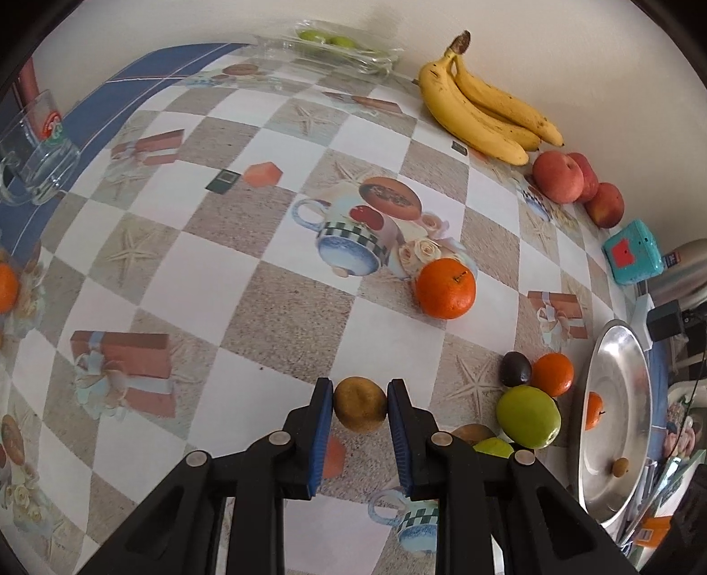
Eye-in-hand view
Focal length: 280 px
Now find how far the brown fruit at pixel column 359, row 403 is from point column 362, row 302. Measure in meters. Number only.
0.078
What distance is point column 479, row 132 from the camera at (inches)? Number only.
10.2
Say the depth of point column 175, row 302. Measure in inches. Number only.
5.9
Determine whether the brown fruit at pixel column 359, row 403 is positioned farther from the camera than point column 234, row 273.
No.
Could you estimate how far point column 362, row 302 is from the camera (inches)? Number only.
7.0
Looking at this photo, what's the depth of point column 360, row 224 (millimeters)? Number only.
199
